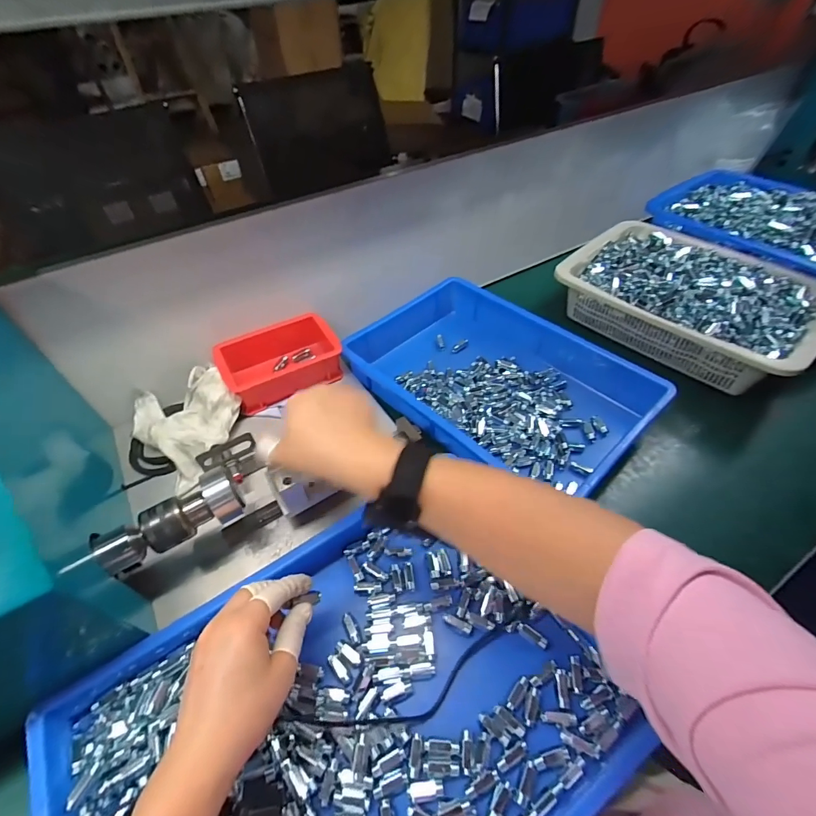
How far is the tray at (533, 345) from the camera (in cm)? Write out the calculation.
Edges: (370, 324), (628, 451)
Real size ≈ 39.4 cm
Size in pixels = √((628 - 370)² + (451 - 324)²) = 288 px
Focal length ≈ 420 px
Depth = focal length × real size / size in pixels = 420 × 39.4 / 288 = 57.5 cm
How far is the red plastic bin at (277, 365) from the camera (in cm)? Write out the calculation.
Edges: (225, 384), (337, 337)
Real size ≈ 16.5 cm
Size in pixels = √((337 - 225)² + (384 - 337)²) = 121 px
Depth = focal length × real size / size in pixels = 420 × 16.5 / 121 = 57.3 cm
